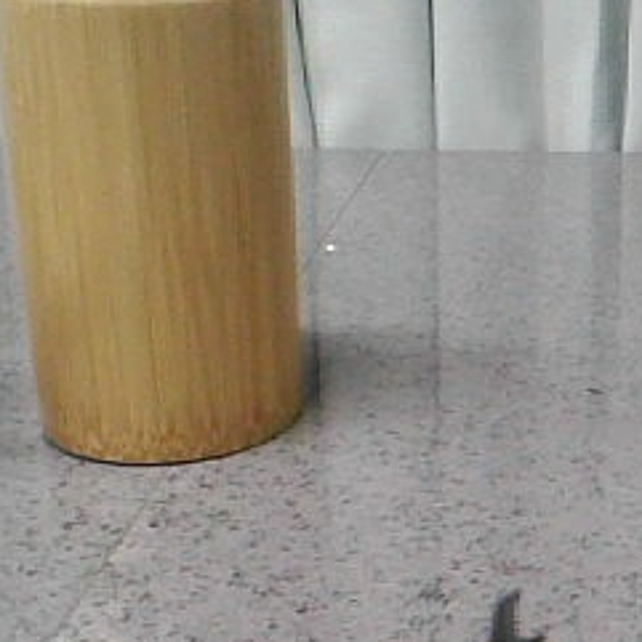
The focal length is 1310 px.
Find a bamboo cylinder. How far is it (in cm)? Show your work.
Location: (147, 131)
Endpoints: (19, 225), (292, 205)
Size in the image = √((292 - 19)² + (225 - 205)²) = 274 px
Real size ≈ 7.6 cm
Distance from the camera = focal length · real size / size in the image = 1310 · 7.6 / 274 = 36.3 cm
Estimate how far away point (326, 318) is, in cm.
50.0
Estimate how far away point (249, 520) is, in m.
0.350
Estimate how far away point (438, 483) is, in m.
0.370
